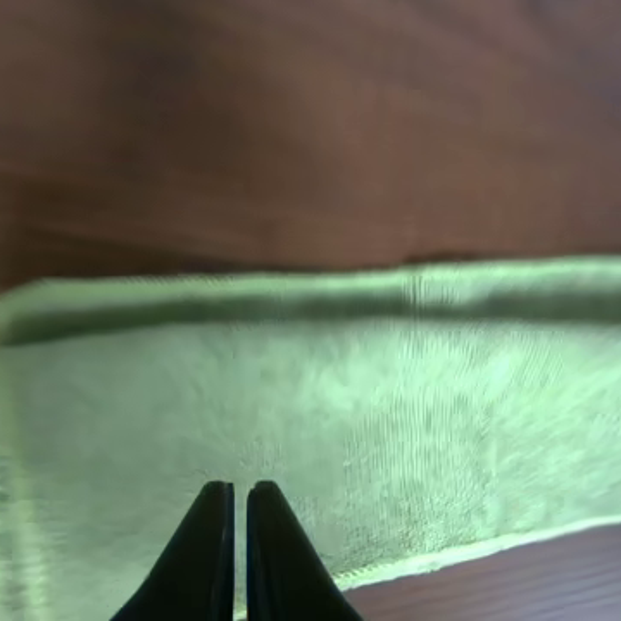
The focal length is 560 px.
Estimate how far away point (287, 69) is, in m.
0.203
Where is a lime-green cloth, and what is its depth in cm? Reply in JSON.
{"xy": [480, 407], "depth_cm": 21.8}
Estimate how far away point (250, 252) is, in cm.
19.7
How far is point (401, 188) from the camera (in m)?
0.221
